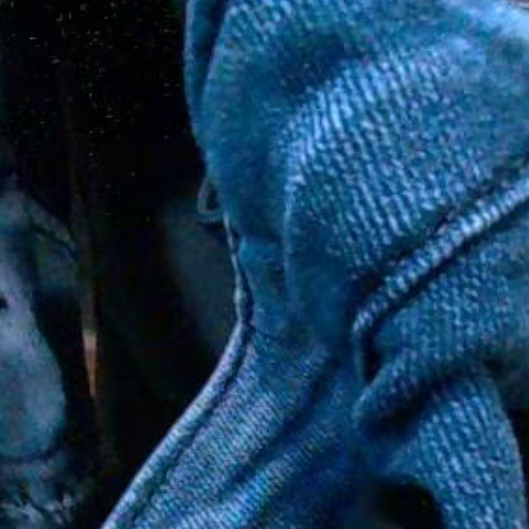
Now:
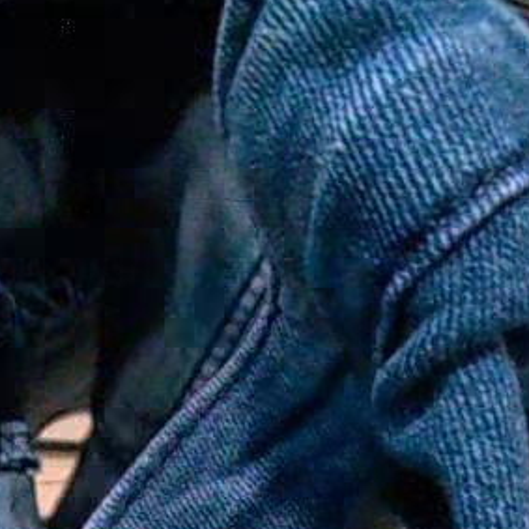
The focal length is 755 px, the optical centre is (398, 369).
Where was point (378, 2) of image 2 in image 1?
moved
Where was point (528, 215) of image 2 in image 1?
moved
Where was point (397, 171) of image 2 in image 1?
moved
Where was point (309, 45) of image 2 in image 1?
moved
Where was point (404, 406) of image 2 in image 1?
on the gripper
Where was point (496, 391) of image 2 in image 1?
moved
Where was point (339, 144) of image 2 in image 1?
moved
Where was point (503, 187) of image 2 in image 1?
moved
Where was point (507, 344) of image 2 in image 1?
on the gripper
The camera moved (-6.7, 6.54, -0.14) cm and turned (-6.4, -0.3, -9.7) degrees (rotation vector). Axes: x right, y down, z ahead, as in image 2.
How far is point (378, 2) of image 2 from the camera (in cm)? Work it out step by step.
In image 1: it moved, so can't triangulate
Estimated depth ~ 7.2 cm
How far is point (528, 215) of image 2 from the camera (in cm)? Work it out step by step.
In image 1: it moved, so can't triangulate
Estimated depth ~ 7.2 cm
